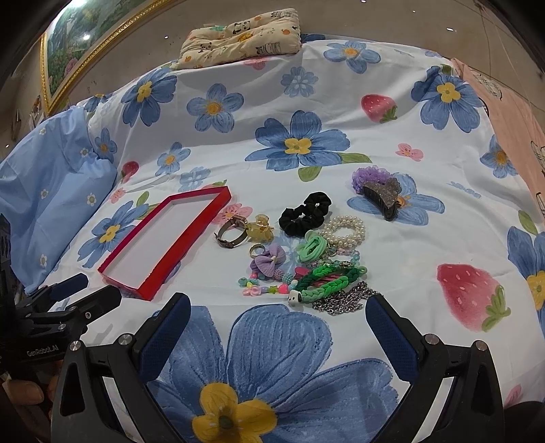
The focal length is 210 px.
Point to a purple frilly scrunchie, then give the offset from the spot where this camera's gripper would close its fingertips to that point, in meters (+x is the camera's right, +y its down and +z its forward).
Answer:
(366, 177), offset (0.164, -0.140, 0.223)

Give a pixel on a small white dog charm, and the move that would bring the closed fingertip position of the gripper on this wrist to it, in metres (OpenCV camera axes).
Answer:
(294, 298), offset (0.017, 0.028, 0.077)

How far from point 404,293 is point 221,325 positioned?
192mm

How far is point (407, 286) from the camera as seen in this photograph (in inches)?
7.69

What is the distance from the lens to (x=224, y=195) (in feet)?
1.389

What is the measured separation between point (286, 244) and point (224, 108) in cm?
50.5

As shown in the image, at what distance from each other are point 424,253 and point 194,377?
0.302m

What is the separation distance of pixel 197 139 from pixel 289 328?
64.1cm

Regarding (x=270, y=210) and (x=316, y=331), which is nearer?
(x=316, y=331)

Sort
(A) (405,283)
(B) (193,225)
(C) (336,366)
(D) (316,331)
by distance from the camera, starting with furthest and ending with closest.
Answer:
(B) (193,225)
(A) (405,283)
(D) (316,331)
(C) (336,366)

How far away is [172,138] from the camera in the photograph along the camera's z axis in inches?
23.78

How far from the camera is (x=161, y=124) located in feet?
1.874

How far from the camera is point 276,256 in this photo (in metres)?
0.265

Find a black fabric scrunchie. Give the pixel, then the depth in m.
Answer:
(304,214), 0.323 m

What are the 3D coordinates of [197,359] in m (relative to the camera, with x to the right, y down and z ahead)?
(-0.079, 0.124, 0.170)

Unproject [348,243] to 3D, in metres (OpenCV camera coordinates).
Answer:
(0.096, 0.013, 0.269)

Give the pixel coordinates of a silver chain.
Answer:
(340, 301)

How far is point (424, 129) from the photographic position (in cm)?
43.2

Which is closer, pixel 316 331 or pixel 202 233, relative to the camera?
pixel 316 331

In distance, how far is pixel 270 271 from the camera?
0.251 m

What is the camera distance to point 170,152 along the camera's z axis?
0.628 m

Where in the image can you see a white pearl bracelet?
(344, 232)
